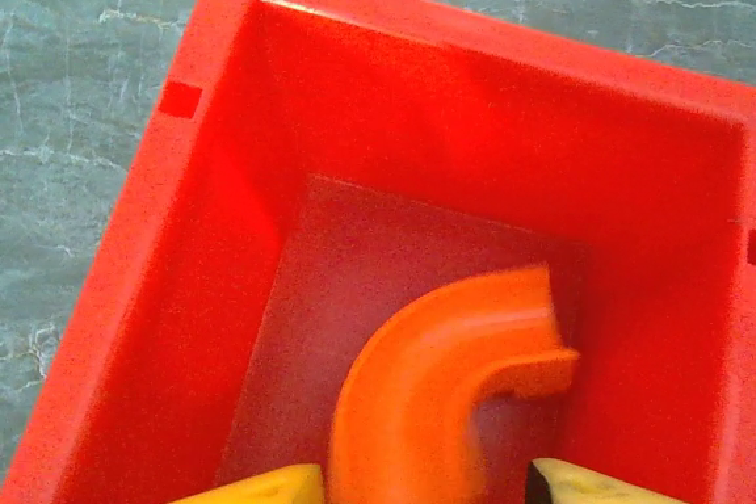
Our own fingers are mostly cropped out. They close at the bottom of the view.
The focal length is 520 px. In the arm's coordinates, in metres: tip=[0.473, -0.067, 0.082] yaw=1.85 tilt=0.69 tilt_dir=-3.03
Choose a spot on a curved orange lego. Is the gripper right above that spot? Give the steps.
Curved orange lego: pixel (383, 441)
Going straight down, the gripper lands at: (395, 460)
Offset right in the picture ≈ -0.005 m
Offset up in the picture ≈ 0.008 m
Picture right, in the arm's axes = (cos(yaw), sin(yaw)) = (cos(1.85), sin(1.85)) = (-0.276, 0.961)
Picture up, in the arm's axes = (-sin(yaw), cos(yaw)) = (-0.961, -0.276)
Move = offset right × picture right + offset up × picture up = -0.005 × (-0.276, 0.961) + 0.008 × (-0.961, -0.276) = (-0.006, -0.007) m
Goal = tip + move = (0.473, -0.067) + (-0.006, -0.007) = (0.467, -0.074) m
Distance to move = √((-0.006)² + (-0.007)²) = 0.009 m
Lined up (within 0.02 m)? 0.009 < 0.02, so yes
